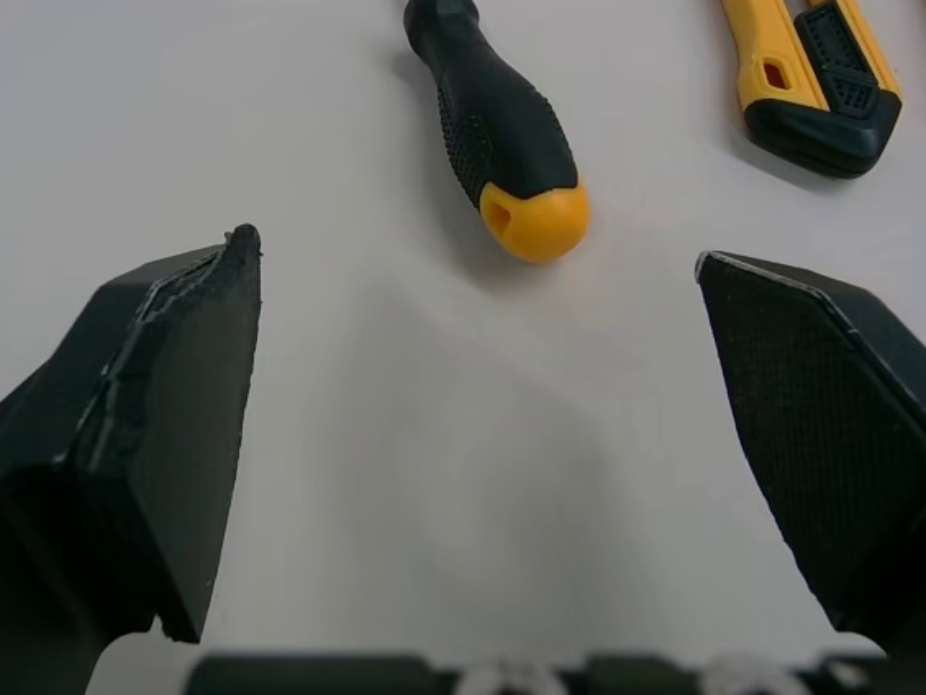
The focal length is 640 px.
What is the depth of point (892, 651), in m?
0.061
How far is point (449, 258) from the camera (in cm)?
14.4
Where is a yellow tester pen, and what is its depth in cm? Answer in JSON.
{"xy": [818, 84], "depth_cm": 16.0}
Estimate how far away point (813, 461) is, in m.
0.071
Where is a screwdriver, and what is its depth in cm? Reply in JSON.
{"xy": [512, 161], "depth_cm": 14.0}
